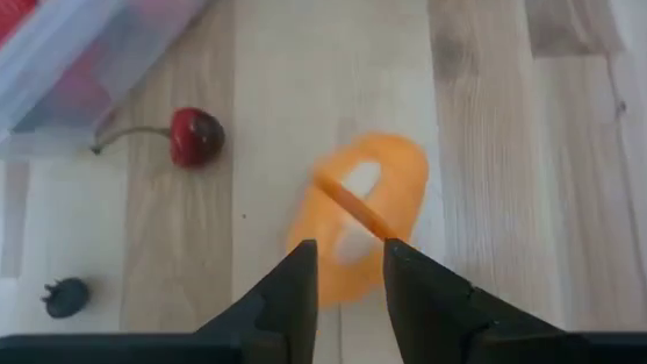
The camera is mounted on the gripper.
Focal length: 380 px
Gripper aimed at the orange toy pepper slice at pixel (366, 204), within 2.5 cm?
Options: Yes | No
Yes
